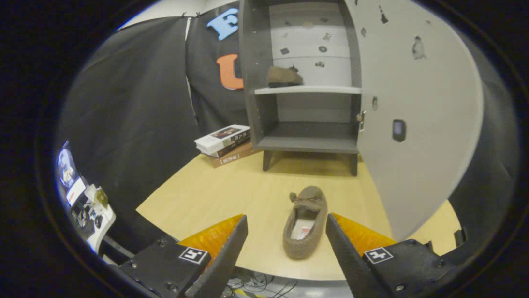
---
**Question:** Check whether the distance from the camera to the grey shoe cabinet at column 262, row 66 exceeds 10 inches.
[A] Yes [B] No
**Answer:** A

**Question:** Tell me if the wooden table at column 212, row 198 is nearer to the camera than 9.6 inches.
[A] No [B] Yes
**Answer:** A

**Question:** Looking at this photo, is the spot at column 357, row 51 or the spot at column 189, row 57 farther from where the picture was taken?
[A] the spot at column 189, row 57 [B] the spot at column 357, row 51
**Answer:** A

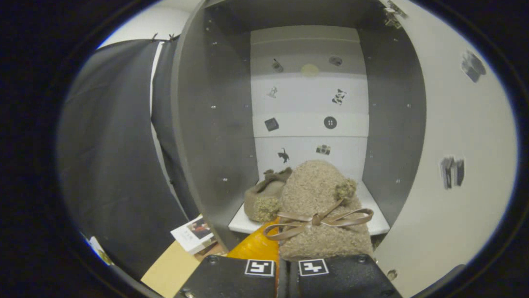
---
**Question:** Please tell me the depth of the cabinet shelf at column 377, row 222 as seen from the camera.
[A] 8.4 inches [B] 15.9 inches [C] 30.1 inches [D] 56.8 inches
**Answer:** A

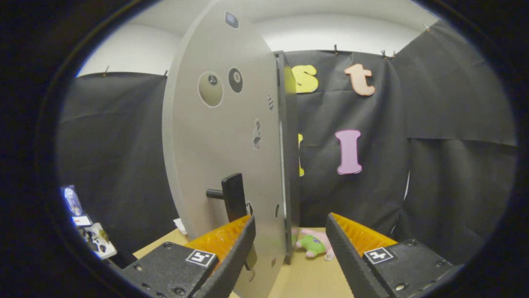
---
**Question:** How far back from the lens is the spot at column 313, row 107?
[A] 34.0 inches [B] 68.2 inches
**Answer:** A

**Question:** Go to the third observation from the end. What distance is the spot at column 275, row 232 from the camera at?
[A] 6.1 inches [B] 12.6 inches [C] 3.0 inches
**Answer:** B

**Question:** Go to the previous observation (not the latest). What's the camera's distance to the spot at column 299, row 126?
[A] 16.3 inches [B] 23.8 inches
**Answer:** A

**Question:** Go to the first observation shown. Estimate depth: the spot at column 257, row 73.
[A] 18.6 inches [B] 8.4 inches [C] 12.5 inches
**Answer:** A

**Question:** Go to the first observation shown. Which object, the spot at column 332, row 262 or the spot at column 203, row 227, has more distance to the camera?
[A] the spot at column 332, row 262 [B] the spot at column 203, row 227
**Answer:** B

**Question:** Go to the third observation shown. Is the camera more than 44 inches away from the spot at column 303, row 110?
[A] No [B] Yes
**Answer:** A

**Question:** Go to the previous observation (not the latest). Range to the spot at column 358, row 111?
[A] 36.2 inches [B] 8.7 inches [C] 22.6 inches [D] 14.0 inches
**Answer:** D

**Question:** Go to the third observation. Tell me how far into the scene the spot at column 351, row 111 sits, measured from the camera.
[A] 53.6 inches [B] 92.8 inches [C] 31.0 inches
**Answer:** C

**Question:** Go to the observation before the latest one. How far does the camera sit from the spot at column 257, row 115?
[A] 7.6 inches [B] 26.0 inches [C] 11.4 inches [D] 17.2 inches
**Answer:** D

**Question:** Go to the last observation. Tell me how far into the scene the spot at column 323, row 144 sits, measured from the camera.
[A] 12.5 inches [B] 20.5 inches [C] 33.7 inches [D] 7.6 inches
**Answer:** C

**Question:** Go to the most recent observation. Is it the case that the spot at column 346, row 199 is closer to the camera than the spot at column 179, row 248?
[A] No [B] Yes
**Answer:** A

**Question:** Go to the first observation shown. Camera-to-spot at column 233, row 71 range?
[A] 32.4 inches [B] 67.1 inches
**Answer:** A

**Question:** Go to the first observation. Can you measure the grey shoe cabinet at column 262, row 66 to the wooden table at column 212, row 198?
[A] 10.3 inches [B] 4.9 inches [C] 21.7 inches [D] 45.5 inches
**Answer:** C

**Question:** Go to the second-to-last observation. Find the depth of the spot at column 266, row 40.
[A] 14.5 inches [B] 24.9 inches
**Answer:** A

